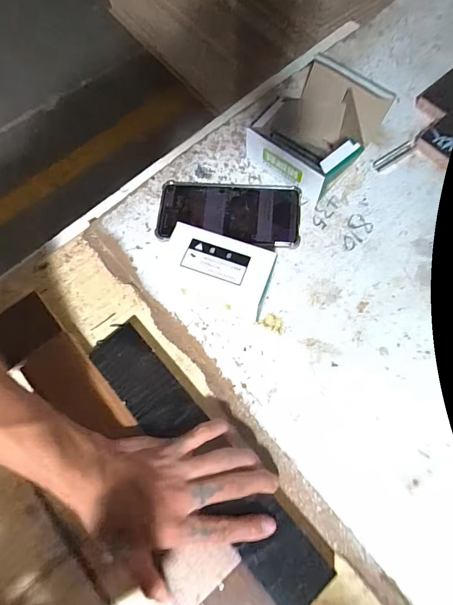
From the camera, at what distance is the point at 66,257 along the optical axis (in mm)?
442

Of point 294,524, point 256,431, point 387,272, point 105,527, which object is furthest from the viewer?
point 387,272

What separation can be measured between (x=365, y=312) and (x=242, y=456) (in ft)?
0.65

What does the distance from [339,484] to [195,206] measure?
33.0 cm

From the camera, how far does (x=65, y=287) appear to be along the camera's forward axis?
1.405ft

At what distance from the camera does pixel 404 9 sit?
0.56 m

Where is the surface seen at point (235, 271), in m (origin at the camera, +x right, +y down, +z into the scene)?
(0.009, -0.030, 0.370)

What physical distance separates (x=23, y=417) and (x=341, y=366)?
0.29m

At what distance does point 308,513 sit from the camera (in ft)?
1.13

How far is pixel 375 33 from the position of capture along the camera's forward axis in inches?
21.59

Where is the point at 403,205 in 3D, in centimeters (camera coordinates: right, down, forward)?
(20.9, -11.5, 44.8)

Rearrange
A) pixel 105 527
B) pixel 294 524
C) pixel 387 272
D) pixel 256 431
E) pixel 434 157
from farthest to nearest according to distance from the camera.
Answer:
pixel 434 157 → pixel 387 272 → pixel 256 431 → pixel 294 524 → pixel 105 527

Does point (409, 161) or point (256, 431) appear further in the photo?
point (409, 161)

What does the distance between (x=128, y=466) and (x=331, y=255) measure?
0.981 ft

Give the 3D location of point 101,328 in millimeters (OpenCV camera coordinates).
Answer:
(-136, 28, 411)

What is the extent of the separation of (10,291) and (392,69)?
0.58 m

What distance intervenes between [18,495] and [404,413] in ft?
1.24

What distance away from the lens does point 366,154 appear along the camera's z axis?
1.547 ft

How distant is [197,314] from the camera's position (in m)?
0.41

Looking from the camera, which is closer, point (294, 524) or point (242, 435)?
point (294, 524)

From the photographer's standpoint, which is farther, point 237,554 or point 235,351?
point 235,351

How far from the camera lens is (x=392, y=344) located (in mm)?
393

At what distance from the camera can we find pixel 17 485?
35.9 centimetres
